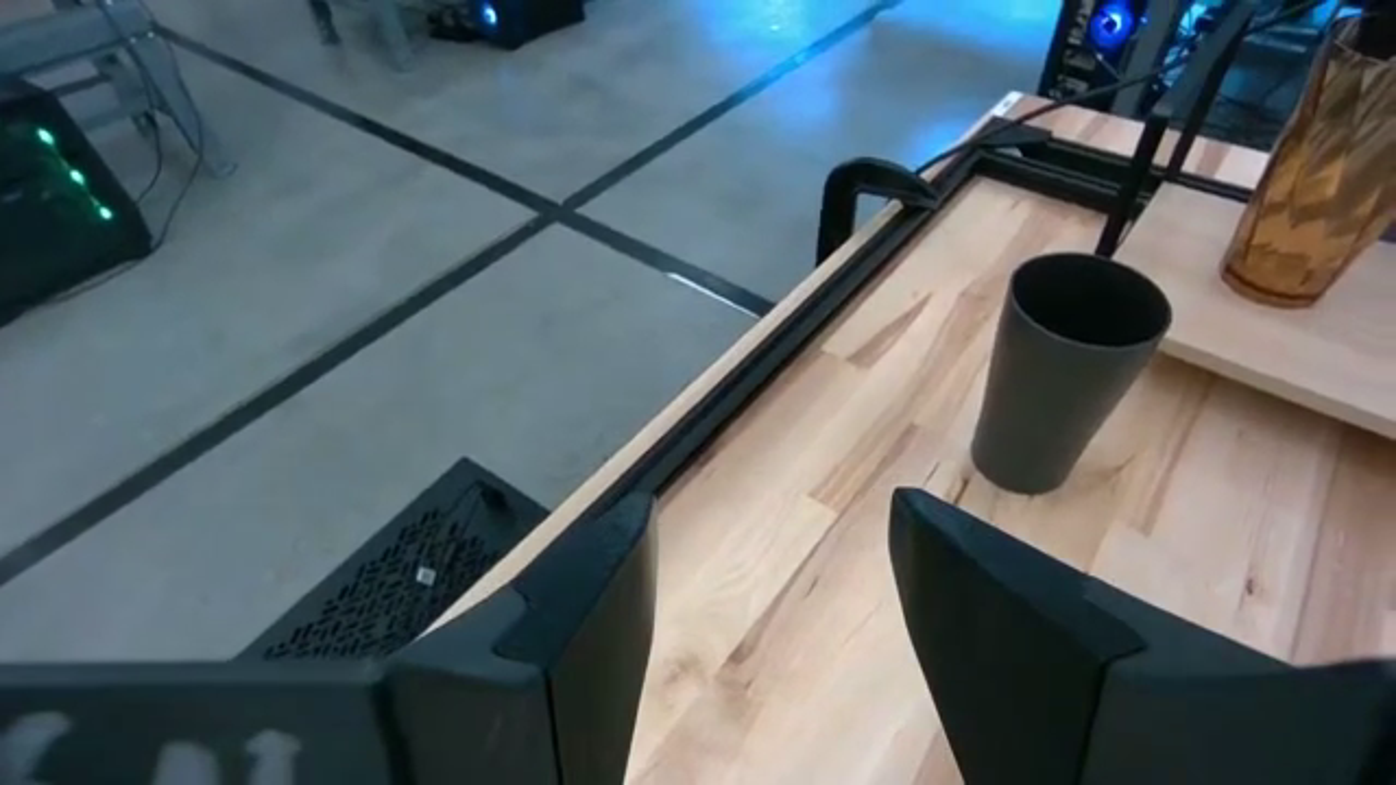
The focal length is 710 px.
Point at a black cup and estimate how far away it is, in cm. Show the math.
Pixel: (1087, 315)
Edge pixels: (998, 485), (1109, 263)
Apparent span = sqrt((1109 - 998)**2 + (485 - 263)**2) = 248 px
Real span ~ 14.2 cm
Distance from the camera = focal length * real span / apparent span = 710 * 14.2 / 248 = 40.7 cm
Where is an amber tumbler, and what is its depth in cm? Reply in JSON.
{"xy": [1320, 210], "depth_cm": 42.6}
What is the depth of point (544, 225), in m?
2.194
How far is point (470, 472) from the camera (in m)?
0.799
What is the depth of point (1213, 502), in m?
0.423
